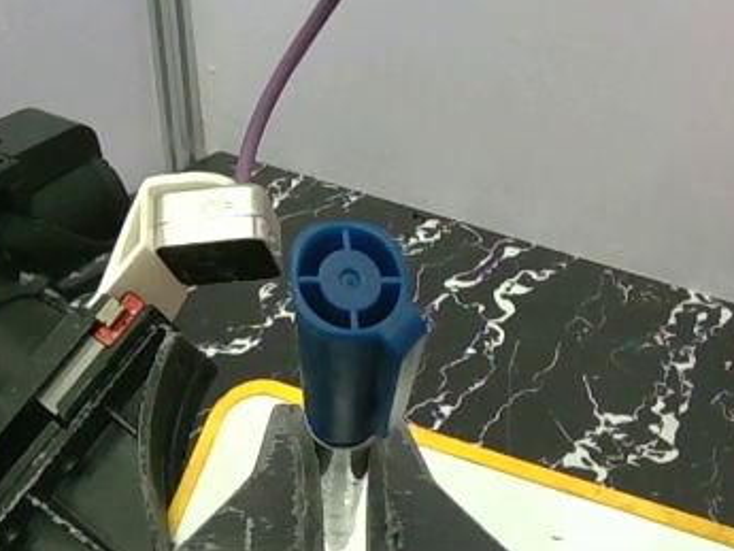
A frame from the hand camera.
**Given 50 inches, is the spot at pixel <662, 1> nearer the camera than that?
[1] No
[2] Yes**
2

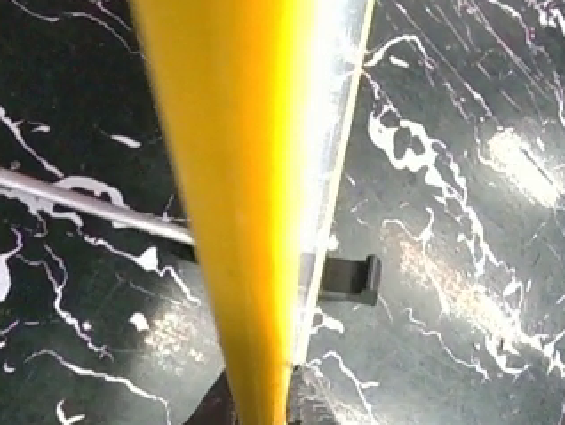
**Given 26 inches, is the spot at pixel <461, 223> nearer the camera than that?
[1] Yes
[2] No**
1

